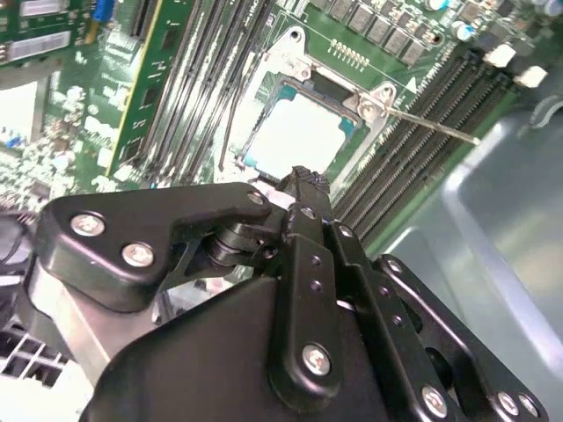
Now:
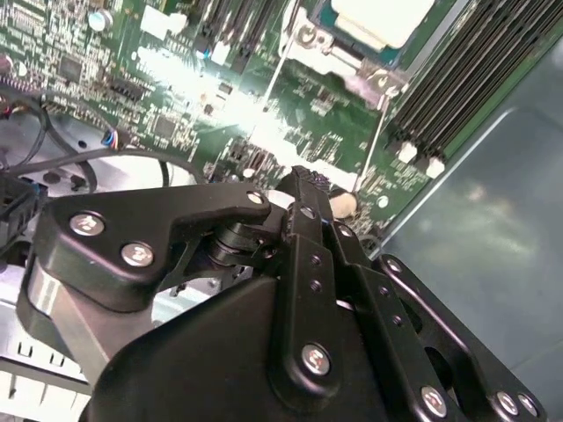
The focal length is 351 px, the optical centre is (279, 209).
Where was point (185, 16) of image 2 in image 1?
[130, 166]
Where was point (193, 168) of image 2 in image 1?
hidden
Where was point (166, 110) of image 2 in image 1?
hidden
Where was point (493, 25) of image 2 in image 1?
[390, 167]
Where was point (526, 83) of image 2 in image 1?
[424, 206]
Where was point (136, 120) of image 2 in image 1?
hidden
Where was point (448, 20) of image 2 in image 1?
[354, 159]
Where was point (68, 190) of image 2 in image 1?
hidden
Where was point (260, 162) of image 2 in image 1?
hidden
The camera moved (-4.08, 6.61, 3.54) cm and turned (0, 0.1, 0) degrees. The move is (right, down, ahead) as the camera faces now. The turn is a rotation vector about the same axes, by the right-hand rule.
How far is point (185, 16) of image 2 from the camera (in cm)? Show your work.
Match in image 1: (130, 166)
Lens distortion: small
Without the rotation = (130, 166) rotated by (0, -0.1, 0) degrees = (129, 166)
Disparity in y = 166 - 16 = 150 px
Pixels from centre = 166 - 209 = -43 px
Depth = (focal length × move down - pixels from centre × move ahead) / disparity = (351 × 6.61 - (-43) × 3.54) / 150 = (2320.11 - (-152.22)) / 150 = 2472.33 / 150 = 16.5 cm
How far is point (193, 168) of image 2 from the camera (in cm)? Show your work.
Match in image 1: hidden, so can't triangulate
Depth ≈ 21.6 cm
